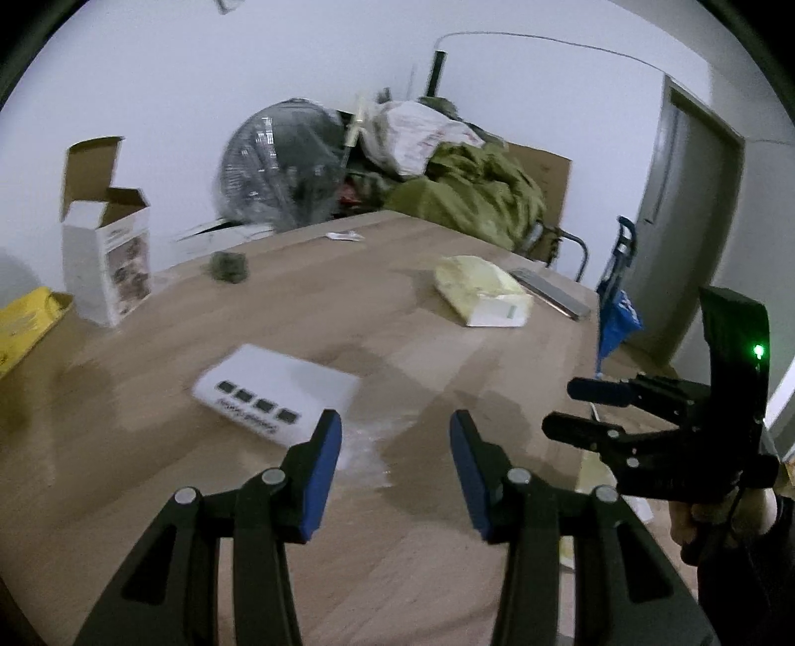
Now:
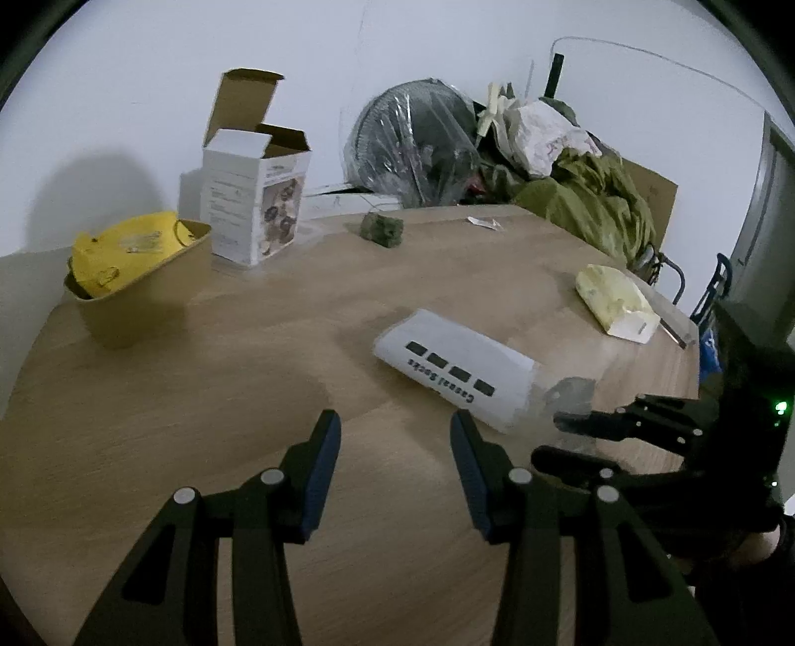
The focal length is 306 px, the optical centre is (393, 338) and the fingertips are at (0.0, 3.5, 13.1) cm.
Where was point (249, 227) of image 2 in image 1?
[102, 293]
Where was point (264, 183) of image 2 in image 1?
[106, 249]
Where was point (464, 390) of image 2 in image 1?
[266, 422]
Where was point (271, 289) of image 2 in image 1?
[120, 349]
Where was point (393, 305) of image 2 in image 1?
[226, 343]
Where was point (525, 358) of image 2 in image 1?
[345, 375]
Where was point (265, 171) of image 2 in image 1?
[104, 238]
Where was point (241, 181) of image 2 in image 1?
[89, 250]
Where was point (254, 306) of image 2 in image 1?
[103, 368]
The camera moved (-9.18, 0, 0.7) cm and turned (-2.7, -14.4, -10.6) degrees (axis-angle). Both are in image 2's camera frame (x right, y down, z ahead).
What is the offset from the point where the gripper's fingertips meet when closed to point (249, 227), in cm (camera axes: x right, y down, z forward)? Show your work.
Match in image 1: (102, 293)
Lens distortion: too large to triangulate
Estimated depth ≈ 27.6 cm
Right of the camera ≈ -14.8 cm
Down from the camera ≈ -11.4 cm
Offset = (right, down, depth) - fingertips = (-14.8, -11.4, 27.6) - (0.0, 3.5, 13.1) = (-14.8, -14.9, 14.5) cm
Would the fingertips close on that exact spot? no
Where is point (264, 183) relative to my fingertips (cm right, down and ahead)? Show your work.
Match in image 1: (106, 249)
Lens distortion: too large to triangulate
Estimated depth ≈ 25.2 cm
Right of the camera ≈ -12.6 cm
Down from the camera ≈ -15.1 cm
Offset = (right, down, depth) - fingertips = (-12.6, -15.1, 25.2) - (0.0, 3.5, 13.1) = (-12.6, -18.6, 12.1) cm
Would the fingertips close on that exact spot? no
